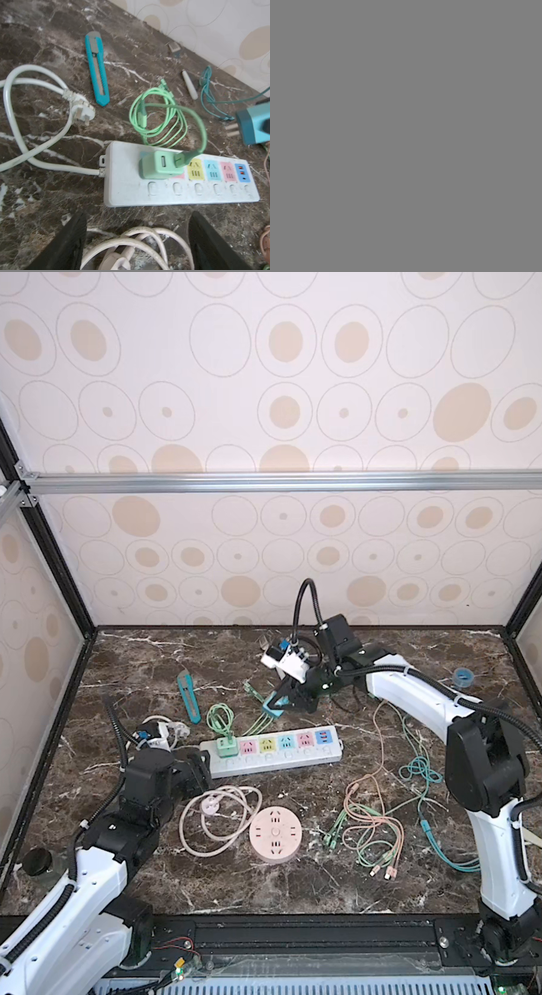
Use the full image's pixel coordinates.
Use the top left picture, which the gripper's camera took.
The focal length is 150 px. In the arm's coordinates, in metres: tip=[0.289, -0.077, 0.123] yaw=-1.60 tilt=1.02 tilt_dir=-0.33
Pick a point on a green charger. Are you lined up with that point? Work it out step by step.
Green charger: pixel (158, 163)
Spot straight below the gripper: (94, 222)
Gap right in the image: about 0.048 m
Gap up in the image: about 0.053 m
Image right, in the arm's axes = (cos(yaw), sin(yaw)) = (cos(-1.60), sin(-1.60)) = (-0.029, -1.000)
Image up, in the arm's axes = (-sin(yaw), cos(yaw)) = (1.000, -0.029)
Move = gap right * image right + gap up * image up = 0.048 * (-0.029, -1.000) + 0.053 * (1.000, -0.029) = (0.052, -0.050) m
New position = tip + move = (0.289, -0.077) + (0.052, -0.050) = (0.341, -0.127) m
Distance to move = sqrt(0.052^2 + (-0.050)^2) = 0.072 m
Lined up (within 0.02 m)? 0.072 >= 0.02, so no
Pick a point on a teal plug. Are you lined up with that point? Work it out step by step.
Teal plug: pixel (259, 124)
Spot straight below the gripper: (94, 222)
Gap right in the image: about 0.152 m
Gap up in the image: about 0.093 m
Image right, in the arm's axes = (cos(yaw), sin(yaw)) = (cos(-1.60), sin(-1.60)) = (-0.029, -1.000)
Image up, in the arm's axes = (-sin(yaw), cos(yaw)) = (1.000, -0.029)
Move = gap right * image right + gap up * image up = 0.152 * (-0.029, -1.000) + 0.093 * (1.000, -0.029) = (0.089, -0.155) m
New position = tip + move = (0.289, -0.077) + (0.089, -0.155) = (0.378, -0.232) m
Distance to move = sqrt(0.089^2 + (-0.155)^2) = 0.179 m
Lined up (within 0.02 m)? 0.179 >= 0.02, so no
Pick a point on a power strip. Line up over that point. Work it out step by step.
Power strip: pixel (179, 194)
Spot straight below the gripper: (94, 222)
Gap right in the image: about 0.110 m
Gap up in the image: about 0.031 m
Image right, in the arm's axes = (cos(yaw), sin(yaw)) = (cos(-1.60), sin(-1.60)) = (-0.029, -1.000)
Image up, in the arm's axes = (-sin(yaw), cos(yaw)) = (1.000, -0.029)
Move = gap right * image right + gap up * image up = 0.110 * (-0.029, -1.000) + 0.031 * (1.000, -0.029) = (0.028, -0.111) m
New position = tip + move = (0.289, -0.077) + (0.028, -0.111) = (0.317, -0.188) m
Distance to move = sqrt(0.028^2 + (-0.111)^2) = 0.114 m
Lined up already (within 0.02 m)? 0.114 >= 0.02, so no
